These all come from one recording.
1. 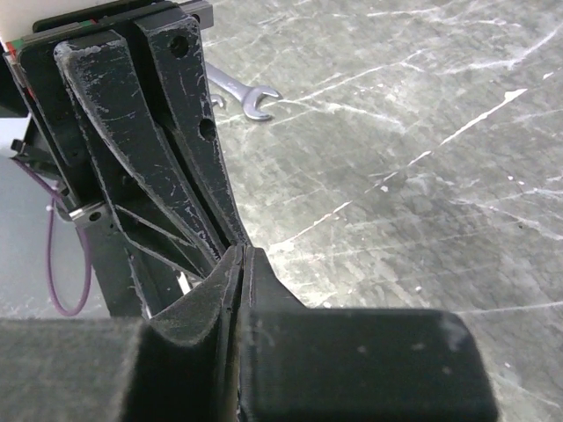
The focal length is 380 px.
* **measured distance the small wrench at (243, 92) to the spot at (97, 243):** 291 mm
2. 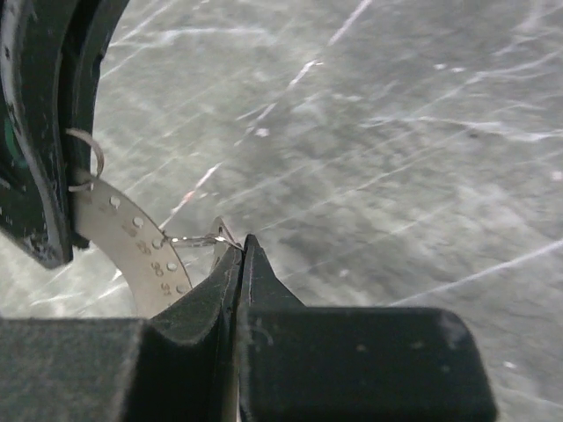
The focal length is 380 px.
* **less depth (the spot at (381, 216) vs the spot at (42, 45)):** the spot at (42, 45)
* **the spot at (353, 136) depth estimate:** 252 mm
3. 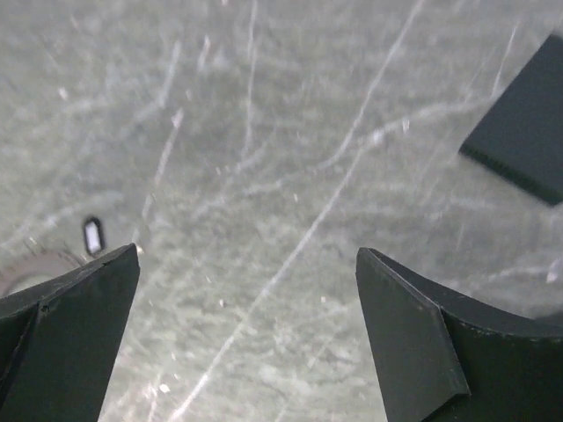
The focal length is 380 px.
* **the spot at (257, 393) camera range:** 344 mm
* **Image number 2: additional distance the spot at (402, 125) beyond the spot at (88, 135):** 112 mm
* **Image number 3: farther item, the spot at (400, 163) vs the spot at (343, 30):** the spot at (343, 30)
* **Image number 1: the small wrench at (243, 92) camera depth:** 509 mm
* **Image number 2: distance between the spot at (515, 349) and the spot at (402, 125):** 143 mm
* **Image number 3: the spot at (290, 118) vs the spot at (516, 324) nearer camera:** the spot at (516, 324)
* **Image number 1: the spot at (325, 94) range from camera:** 476 mm
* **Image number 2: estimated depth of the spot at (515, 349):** 211 mm
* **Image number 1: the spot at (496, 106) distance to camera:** 414 mm
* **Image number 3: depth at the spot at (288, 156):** 421 mm
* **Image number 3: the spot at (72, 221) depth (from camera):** 427 mm
